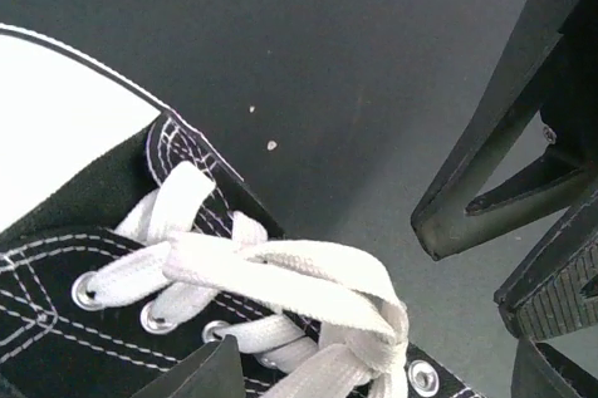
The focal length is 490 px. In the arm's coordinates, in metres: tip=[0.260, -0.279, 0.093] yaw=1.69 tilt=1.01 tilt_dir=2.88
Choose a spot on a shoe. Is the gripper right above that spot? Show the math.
Shoe: at (48, 309)
Where the gripper would land: (315, 382)
Error right in the image ≈ -0.061 m
Error up in the image ≈ 0.014 m
Image right, in the arm's axes = (cos(yaw), sin(yaw)) = (cos(1.69), sin(1.69)) = (-0.119, 0.993)
Image up, in the arm's axes = (-sin(yaw), cos(yaw)) = (-0.993, -0.119)
Move = error right * image right + error up * image up = -0.061 * (-0.119, 0.993) + 0.014 * (-0.993, -0.119) = (-0.007, -0.062) m
Target = tip + move = (0.260, -0.279) + (-0.007, -0.062) = (0.253, -0.341) m
Distance to move = sqrt((-0.007)^2 + (-0.062)^2) = 0.062 m
Lined up (within 0.02 m)? 0.062 >= 0.02, so no
